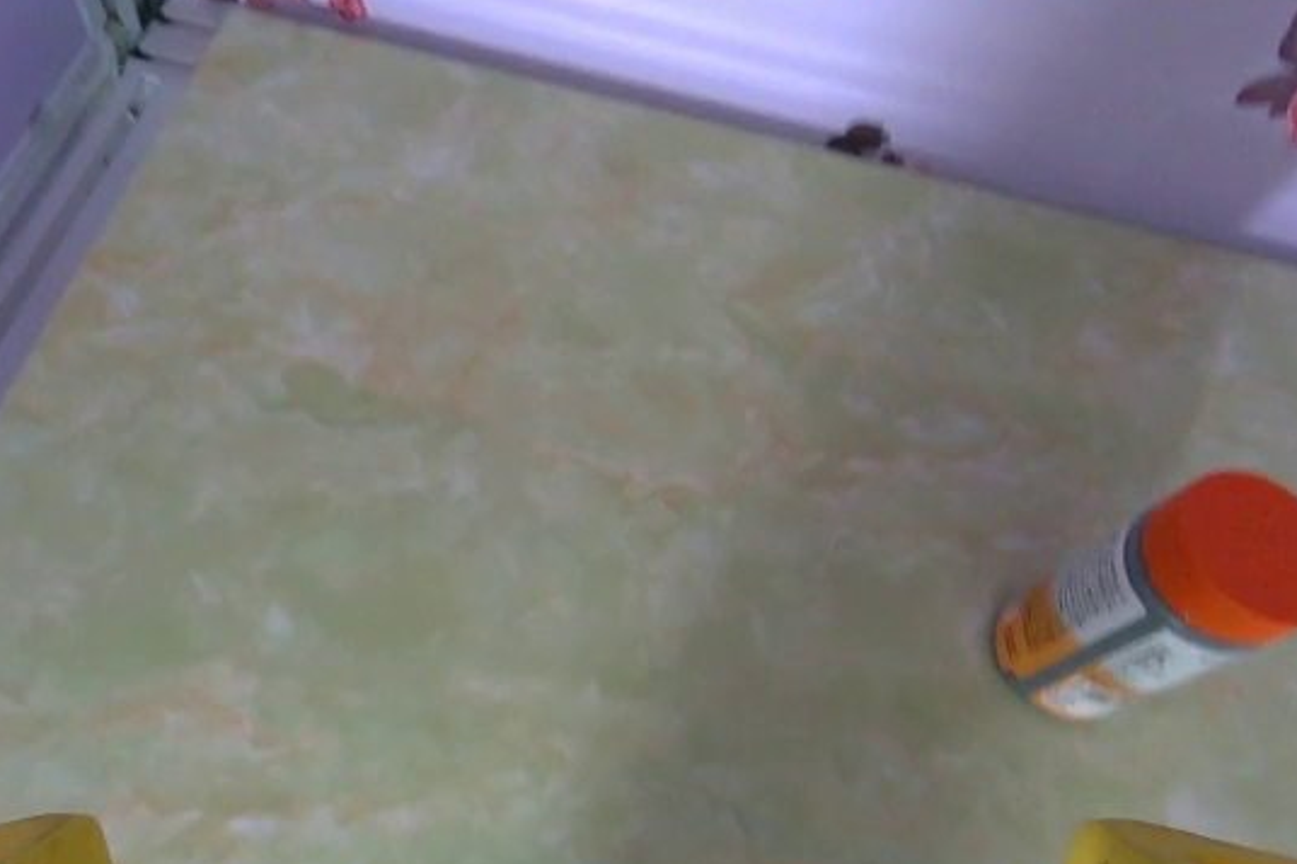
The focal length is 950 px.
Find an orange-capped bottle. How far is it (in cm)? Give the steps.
Pixel: (1230, 565)
Opposite edges: (1130, 524), (1200, 673)
Apparent size = √((1200 - 1130)² + (673 - 524)²) = 165 px
Real size ≈ 5.2 cm
Distance = focal length · real size / apparent size = 950 · 5.2 / 165 = 29.9 cm
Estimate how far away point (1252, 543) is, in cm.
27.9
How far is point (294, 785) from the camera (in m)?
0.317
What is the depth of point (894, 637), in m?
0.371
